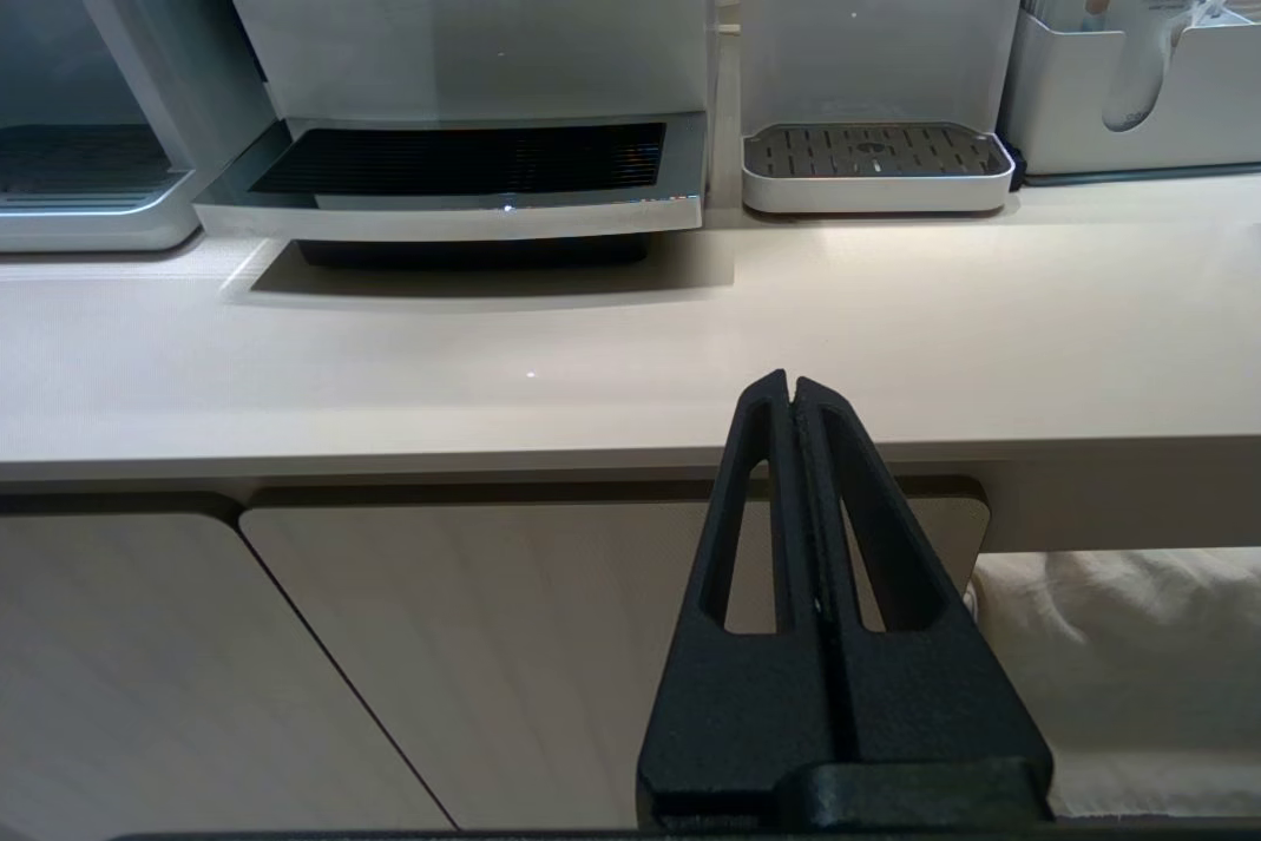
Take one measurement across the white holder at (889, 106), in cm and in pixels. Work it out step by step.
Real span ≈ 18.8 cm
Opposite edges: (742, 106), (998, 106)
Span in the image = 998 − 742 = 256 px
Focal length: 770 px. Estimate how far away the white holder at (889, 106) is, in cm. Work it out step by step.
Depth = focal length × real span ÷ span in the image = 770 × 18.8 ÷ 256 = 56.5 cm
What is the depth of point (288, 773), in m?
0.619
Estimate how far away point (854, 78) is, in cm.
56.3
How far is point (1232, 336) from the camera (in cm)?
43.4
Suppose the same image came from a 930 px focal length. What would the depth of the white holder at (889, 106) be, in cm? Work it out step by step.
Depth = focal length × real span ÷ span in the image = 930 × 18.8 ÷ 256 = 68.3 cm
